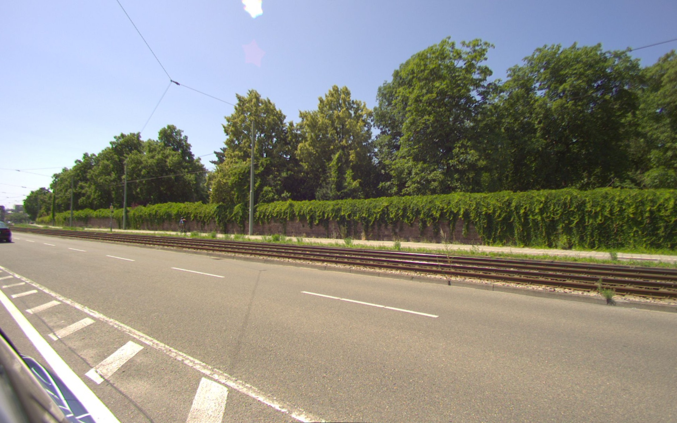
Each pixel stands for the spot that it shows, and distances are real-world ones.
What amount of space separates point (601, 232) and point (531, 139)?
28.1 feet

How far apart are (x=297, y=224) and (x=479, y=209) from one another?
49.5 ft

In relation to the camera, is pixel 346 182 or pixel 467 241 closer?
pixel 467 241

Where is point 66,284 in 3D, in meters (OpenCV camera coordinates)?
(-6.16, 1.67, 8.11)

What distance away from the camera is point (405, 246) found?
65.7 feet

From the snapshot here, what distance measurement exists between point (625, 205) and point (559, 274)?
26.8 ft

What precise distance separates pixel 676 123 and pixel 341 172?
1095 inches

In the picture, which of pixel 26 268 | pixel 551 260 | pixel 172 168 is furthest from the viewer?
pixel 172 168

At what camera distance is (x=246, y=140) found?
125 ft

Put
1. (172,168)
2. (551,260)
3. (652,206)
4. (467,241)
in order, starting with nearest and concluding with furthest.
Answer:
(551,260) < (652,206) < (467,241) < (172,168)

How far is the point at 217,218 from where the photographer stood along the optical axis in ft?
122

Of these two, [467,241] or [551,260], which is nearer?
[551,260]

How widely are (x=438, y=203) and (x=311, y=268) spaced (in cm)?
1255

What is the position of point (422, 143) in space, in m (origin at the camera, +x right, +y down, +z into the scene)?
(6.10, -4.42, 24.17)

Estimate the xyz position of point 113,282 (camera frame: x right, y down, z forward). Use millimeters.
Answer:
(-5334, 1702, 8540)

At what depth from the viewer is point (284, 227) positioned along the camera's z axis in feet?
101

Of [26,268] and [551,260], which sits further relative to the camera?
[551,260]

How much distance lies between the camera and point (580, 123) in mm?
23082

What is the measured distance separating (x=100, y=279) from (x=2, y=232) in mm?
21058

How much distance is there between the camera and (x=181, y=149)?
64.5 meters

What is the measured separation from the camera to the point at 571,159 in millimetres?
23650

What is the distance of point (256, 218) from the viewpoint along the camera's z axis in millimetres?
32760

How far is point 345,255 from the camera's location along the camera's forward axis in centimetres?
1644
